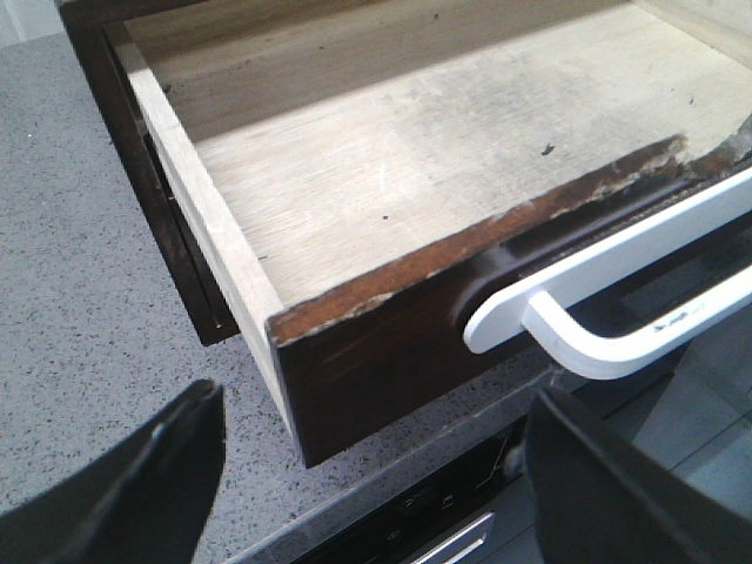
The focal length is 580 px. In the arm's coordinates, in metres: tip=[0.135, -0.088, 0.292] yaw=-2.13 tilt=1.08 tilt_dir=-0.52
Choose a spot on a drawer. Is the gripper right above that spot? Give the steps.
Drawer: pixel (388, 354)
Where the gripper would land: (387, 549)
Offset right in the image ≈ 0.002 m
Offset up in the image ≈ 0.036 m
Image right, in the arm's axes = (cos(yaw), sin(yaw)) = (cos(-2.13), sin(-2.13)) = (-0.531, -0.848)
Image up, in the arm's axes = (-sin(yaw), cos(yaw)) = (0.848, -0.531)
Move = offset right × image right + offset up × image up = 0.002 × (-0.531, -0.848) + 0.036 × (0.848, -0.531) = (0.029, -0.021) m
New position = tip + move = (0.135, -0.088) + (0.029, -0.021) = (0.164, -0.109) m
Distance to move = √(0.029² + (-0.021)²) = 0.036 m
Lined up (within 0.02 m)? 0.036 ≥ 0.02, so no
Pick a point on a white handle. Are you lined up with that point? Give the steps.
White handle: pixel (618, 351)
Where the gripper would land: (387, 549)
Offset right in the image ≈ 0.067 m
Offset up in the image ≈ 0.037 m
Image right, in the arm's axes = (cos(yaw), sin(yaw)) = (cos(-2.13), sin(-2.13)) = (-0.531, -0.848)
Image up, in the arm's axes = (-sin(yaw), cos(yaw)) = (0.848, -0.531)
Move = offset right × image right + offset up × image up = 0.067 × (-0.531, -0.848) + 0.037 × (0.848, -0.531) = (-0.004, -0.076) m
New position = tip + move = (0.135, -0.088) + (-0.004, -0.076) = (0.131, -0.164) m
Distance to move = √((-0.004)² + (-0.076)²) = 0.076 m
Lined up (within 0.02 m)? 0.076 ≥ 0.02, so no
